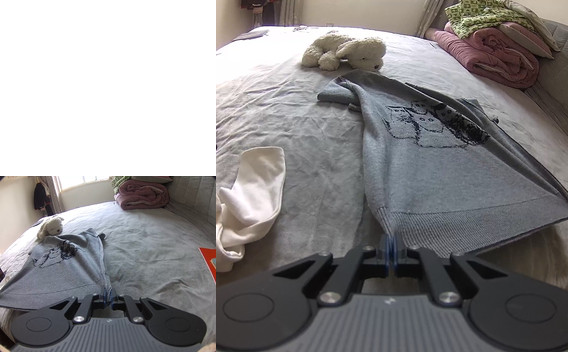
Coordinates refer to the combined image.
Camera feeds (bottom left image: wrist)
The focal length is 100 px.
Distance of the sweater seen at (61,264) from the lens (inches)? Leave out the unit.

12.3

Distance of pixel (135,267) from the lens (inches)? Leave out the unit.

11.1

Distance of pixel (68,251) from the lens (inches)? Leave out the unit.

14.3

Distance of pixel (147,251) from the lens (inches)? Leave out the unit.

12.9

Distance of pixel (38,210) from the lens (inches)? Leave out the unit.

73.2

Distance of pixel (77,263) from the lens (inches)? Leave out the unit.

11.6

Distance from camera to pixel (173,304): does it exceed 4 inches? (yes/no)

Yes.

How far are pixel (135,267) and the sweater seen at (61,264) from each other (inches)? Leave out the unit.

9.4

